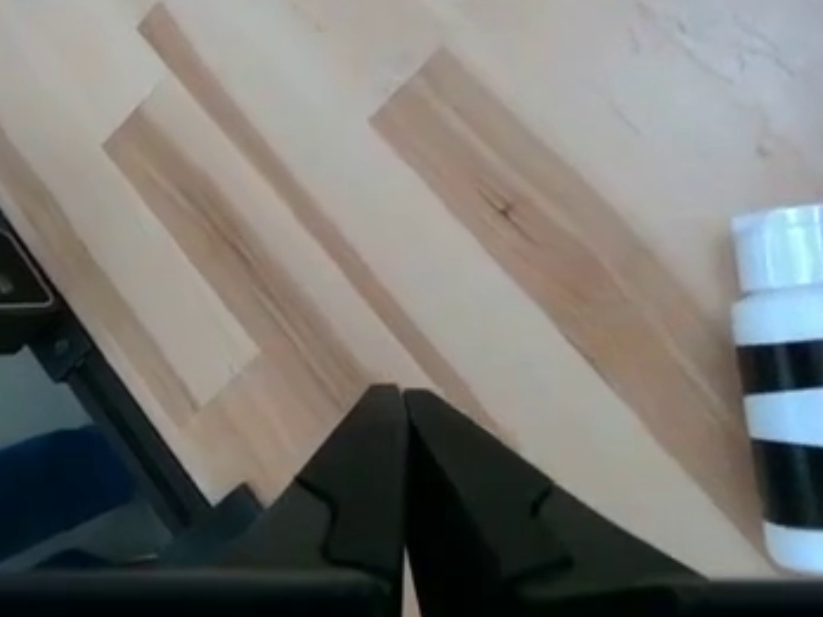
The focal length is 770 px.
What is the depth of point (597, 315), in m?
0.25
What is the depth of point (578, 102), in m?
0.26
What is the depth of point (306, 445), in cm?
28.3
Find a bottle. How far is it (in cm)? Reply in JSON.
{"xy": [812, 398], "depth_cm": 20.2}
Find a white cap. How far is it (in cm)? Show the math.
Pixel: (786, 235)
Edge pixels: (782, 209), (792, 284)
Span in pixels = sqrt((792 - 782)**2 + (284 - 209)**2) = 76 px
Physical span ~ 2.1 cm
Depth = focal length * physical span / span in pixels = 770 * 2.1 / 76 = 21.3 cm
